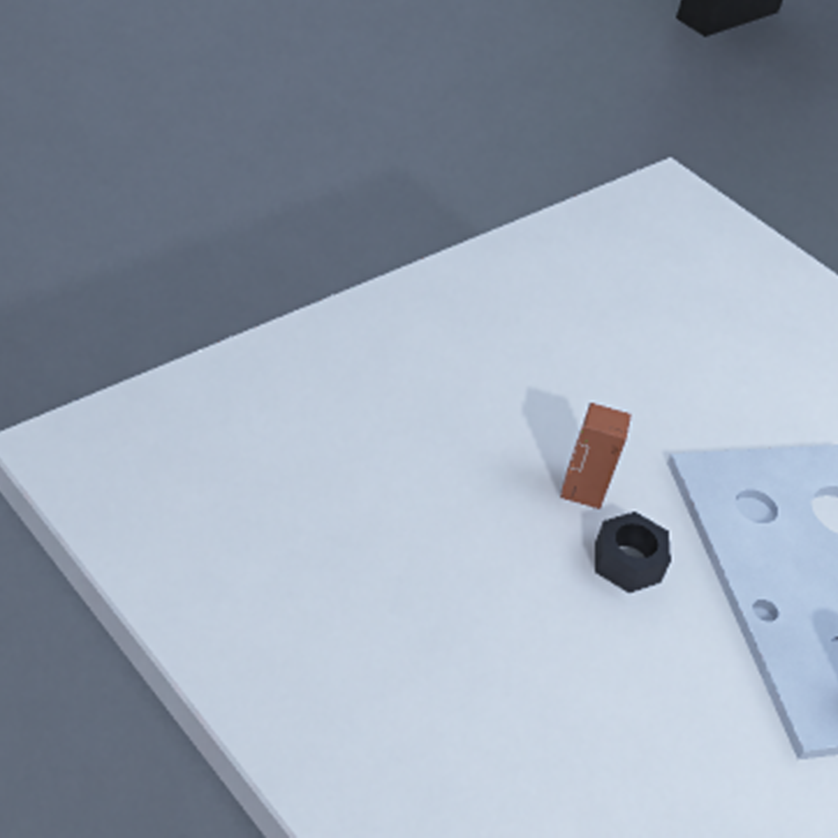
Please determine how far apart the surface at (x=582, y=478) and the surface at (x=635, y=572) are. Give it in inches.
3
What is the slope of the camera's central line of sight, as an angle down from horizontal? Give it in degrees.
45
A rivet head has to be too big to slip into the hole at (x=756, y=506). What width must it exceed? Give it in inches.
1
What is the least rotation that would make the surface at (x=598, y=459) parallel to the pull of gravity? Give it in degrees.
0
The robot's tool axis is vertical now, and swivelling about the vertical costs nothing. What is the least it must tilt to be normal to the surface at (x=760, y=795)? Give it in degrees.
0
